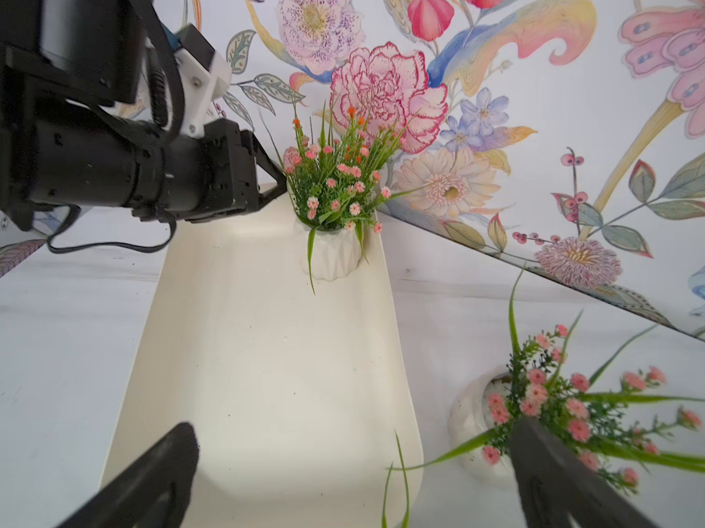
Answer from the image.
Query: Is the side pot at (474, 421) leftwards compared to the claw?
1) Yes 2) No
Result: 2) No
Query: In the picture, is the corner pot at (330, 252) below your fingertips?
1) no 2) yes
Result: 1) no
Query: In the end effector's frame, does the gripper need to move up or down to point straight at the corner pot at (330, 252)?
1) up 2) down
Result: 2) down
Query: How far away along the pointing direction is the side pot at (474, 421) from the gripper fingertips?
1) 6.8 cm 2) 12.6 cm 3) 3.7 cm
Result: 2) 12.6 cm
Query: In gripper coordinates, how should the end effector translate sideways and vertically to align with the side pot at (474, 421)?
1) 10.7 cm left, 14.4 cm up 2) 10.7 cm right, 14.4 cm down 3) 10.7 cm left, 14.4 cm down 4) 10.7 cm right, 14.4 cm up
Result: 2) 10.7 cm right, 14.4 cm down
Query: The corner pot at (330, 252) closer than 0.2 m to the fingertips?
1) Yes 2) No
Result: 2) No
